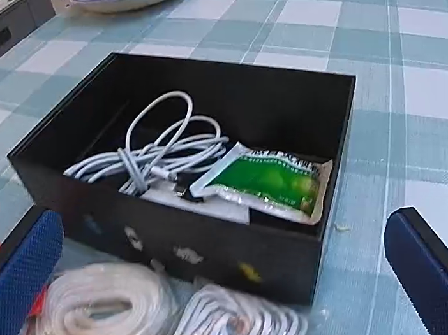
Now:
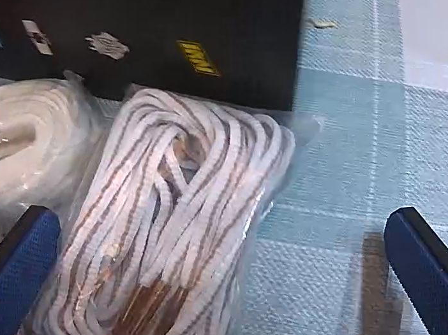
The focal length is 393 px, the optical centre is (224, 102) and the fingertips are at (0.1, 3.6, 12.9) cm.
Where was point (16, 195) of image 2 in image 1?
out of view
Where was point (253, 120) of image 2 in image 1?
[280, 312]
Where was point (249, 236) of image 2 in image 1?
out of view
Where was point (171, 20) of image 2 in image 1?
[233, 246]
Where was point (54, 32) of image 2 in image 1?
[146, 237]
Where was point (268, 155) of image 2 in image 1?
out of view
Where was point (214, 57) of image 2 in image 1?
[260, 272]
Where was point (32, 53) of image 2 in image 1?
[126, 244]
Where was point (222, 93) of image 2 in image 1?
[262, 291]
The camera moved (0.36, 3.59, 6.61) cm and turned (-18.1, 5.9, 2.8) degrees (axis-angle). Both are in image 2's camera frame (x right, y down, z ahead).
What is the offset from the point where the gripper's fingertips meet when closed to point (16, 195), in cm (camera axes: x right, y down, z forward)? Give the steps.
Same point in image 1: out of view, so can't triangulate
Depth by eye ≈ 11.2 cm
Right of the camera ≈ -6.7 cm
Down from the camera ≈ 3.0 cm
Offset = (right, down, depth) − fingertips = (-6.7, 3.0, 11.2) − (0.1, 3.6, 12.9) = (-6.8, -0.6, -1.7) cm
Between the fingers? no
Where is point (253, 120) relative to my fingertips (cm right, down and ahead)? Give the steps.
Same point in image 1: (280, 312)
Lens distortion: too large to triangulate
Depth by eye ≈ 12.3 cm
Right of the camera = (x − centre x) × depth ÷ focal length = (253 − 224) × 12.3 ÷ 393 = 0.9 cm
Down from the camera = (y − centre y) × depth ÷ focal length = (120 − 102) × 12.3 ÷ 393 = 0.6 cm
Offset = (right, down, depth) − fingertips = (0.9, 0.6, 12.3) − (0.1, 3.6, 12.9) = (0.8, -3.0, -0.6) cm
Between the fingers? no
